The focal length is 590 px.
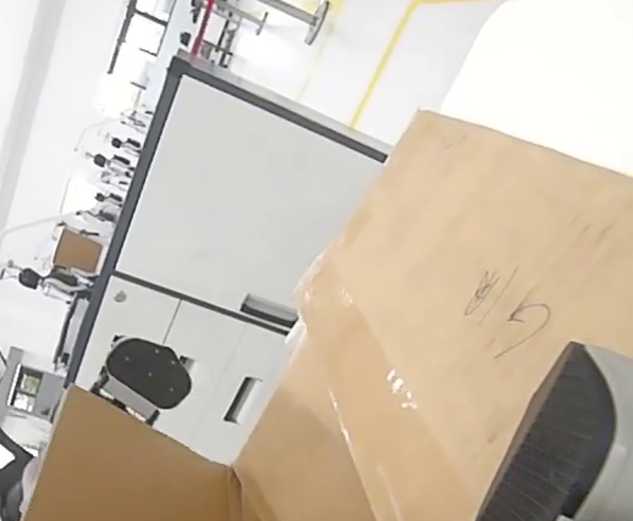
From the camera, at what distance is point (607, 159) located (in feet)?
1.443

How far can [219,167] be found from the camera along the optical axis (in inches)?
37.54

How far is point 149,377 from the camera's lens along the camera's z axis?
378 mm

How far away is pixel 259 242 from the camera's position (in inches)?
40.03

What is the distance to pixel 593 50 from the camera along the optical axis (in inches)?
19.81

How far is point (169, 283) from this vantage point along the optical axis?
998 mm

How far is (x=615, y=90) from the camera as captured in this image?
460mm
